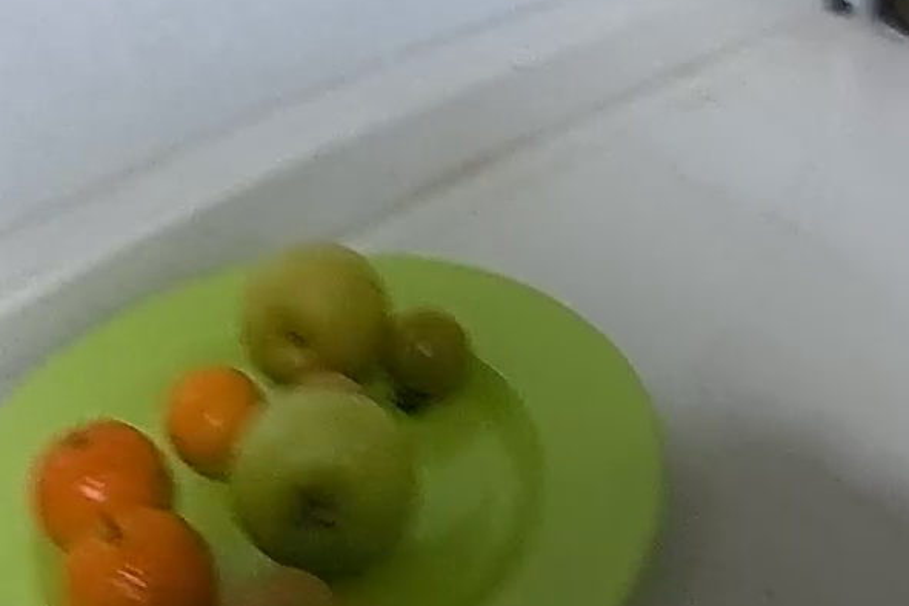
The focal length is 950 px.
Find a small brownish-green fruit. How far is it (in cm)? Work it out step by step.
Pixel: (425, 339)
Opposite edges: (413, 310), (442, 397)
Apparent span = sqrt((442 - 413)^2 + (397 - 310)^2) = 92 px
Actual span: about 2.9 cm
Distance = focal length * actual span / apparent span = 950 * 2.9 / 92 = 29.9 cm
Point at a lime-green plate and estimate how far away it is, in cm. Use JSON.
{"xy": [519, 562], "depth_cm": 24.9}
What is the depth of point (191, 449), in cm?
27.8
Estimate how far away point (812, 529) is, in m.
0.259
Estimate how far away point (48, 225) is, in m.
0.325
